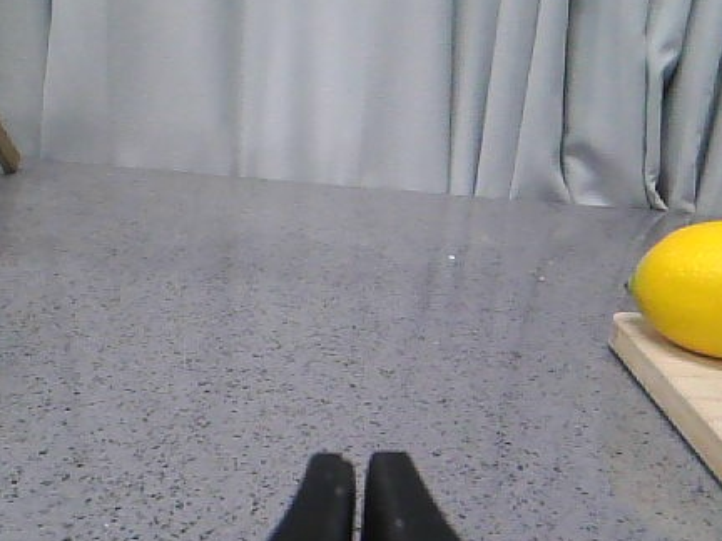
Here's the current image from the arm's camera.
What's the distance to the spot at pixel (30,261) from the camera position? Measure in meters. Roughly is fine.
0.50 meters.
What's the distance to the spot at pixel (691,358) from the camera position? Measure in meters. Roughly is fine.
0.40 meters.
What's the distance to the spot at pixel (9,329) from the camera position? Measure in meters. Roughly is fine.
0.41 meters.
What's the distance to the spot at pixel (54,476) from the camera position? Measure in meters. Roughly is fine.
0.29 meters.
What's the distance to the spot at pixel (599,116) from the camera position? Measure in meters. Roughly is fine.
0.75 meters.
What's the distance to the spot at pixel (676,139) from the camera position? Measure in meters. Roughly is fine.
0.75 meters.
